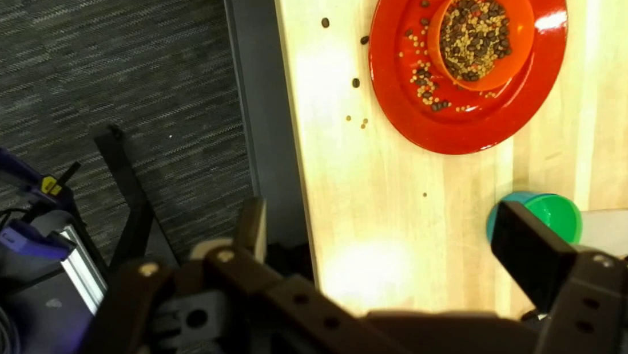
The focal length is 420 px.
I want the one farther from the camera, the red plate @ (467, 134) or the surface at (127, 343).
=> The red plate @ (467, 134).
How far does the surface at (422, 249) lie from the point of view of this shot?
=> 58.0 cm.
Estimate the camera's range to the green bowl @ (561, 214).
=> 58.0 cm.
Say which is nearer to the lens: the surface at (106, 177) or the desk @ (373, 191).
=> The desk @ (373, 191).
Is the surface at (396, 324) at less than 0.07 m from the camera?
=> No.
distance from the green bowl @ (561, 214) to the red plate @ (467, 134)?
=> 18.5 cm.
